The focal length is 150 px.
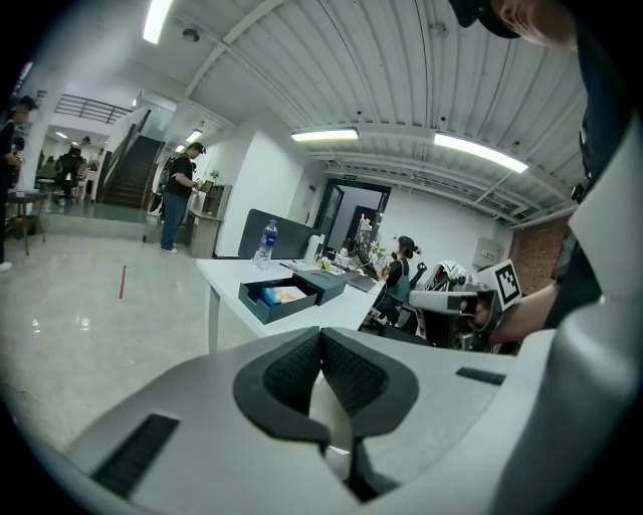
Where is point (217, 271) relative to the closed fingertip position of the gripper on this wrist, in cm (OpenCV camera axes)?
(-38.7, 0.4, 38.1)

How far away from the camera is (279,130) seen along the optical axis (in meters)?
2.31

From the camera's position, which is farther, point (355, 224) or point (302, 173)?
point (355, 224)

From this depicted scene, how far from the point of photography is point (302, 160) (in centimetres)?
310.0

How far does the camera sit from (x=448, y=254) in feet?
9.52

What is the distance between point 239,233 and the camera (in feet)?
8.33

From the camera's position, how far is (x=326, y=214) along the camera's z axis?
14.400 feet

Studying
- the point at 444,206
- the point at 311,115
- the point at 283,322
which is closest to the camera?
the point at 283,322

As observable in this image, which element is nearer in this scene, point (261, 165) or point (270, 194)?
point (261, 165)

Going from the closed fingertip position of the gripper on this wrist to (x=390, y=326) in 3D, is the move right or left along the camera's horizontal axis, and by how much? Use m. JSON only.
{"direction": "right", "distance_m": 0.509}

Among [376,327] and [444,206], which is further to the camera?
[444,206]

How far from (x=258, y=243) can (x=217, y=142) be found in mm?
3852

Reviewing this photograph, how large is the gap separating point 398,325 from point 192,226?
135.45 inches

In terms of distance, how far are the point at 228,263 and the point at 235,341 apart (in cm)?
78.5

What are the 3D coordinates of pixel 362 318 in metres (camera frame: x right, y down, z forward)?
(0.150, 0.231, 0.523)

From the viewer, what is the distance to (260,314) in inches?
13.25

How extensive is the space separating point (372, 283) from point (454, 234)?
3304 millimetres

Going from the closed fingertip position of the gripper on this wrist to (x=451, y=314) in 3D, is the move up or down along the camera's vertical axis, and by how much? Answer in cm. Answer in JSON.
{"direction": "down", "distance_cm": 2.8}

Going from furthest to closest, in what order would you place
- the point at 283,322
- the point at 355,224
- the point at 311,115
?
the point at 355,224 > the point at 311,115 > the point at 283,322

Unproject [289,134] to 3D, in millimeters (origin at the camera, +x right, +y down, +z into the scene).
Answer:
(-625, -2420, 2521)

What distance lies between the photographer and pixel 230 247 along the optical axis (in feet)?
8.16

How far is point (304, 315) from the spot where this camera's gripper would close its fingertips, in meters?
0.34

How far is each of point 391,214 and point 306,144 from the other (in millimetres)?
2608

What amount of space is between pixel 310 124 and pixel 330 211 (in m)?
2.50

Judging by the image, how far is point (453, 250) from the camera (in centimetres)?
284.5

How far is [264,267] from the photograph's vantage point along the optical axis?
668 mm

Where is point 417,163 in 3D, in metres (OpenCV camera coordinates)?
(1.753, -1.681, 2.243)
